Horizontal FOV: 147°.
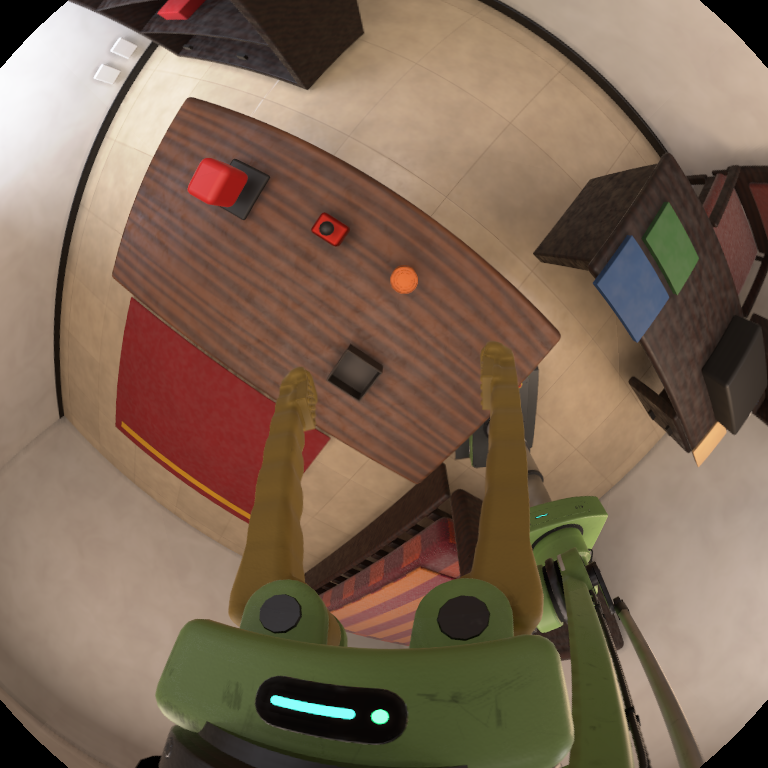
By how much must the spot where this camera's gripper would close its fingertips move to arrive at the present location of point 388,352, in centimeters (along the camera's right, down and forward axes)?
(0.5, -7.9, 63.3)

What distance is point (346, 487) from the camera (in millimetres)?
2118

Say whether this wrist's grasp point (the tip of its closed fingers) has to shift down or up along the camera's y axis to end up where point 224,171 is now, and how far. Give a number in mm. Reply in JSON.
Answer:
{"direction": "up", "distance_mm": 453}

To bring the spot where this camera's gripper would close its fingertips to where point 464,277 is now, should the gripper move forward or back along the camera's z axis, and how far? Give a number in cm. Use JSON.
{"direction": "forward", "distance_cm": 53.3}

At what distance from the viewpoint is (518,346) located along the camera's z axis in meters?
0.773

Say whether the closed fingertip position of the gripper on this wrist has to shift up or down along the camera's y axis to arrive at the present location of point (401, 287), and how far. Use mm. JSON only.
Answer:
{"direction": "up", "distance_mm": 211}

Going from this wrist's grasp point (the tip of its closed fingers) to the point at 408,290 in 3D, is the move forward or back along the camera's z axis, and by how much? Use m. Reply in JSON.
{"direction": "forward", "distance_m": 0.480}

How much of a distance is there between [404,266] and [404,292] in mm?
66

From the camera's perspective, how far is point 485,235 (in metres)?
1.340

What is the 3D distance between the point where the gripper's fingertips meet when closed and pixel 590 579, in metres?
0.423

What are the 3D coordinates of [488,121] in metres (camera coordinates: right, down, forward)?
(0.538, -1.353, 1.056)

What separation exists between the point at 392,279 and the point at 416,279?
5.4 cm

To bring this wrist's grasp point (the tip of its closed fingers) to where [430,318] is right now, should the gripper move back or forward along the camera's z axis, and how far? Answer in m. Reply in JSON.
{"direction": "forward", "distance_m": 0.585}

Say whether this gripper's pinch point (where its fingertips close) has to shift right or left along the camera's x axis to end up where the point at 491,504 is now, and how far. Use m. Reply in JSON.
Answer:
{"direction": "right", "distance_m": 0.019}

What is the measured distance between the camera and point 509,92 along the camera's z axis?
95.0 cm

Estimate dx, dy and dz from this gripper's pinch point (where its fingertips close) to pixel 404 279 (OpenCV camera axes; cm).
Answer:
(3.9, -22.8, 47.0)

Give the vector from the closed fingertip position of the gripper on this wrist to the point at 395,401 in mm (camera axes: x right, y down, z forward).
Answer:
(26, 57, 696)

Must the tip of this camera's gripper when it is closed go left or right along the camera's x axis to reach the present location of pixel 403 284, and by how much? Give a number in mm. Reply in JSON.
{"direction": "right", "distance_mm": 37}

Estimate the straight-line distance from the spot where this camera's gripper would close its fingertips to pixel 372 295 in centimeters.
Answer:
61.0

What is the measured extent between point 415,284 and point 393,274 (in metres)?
0.054
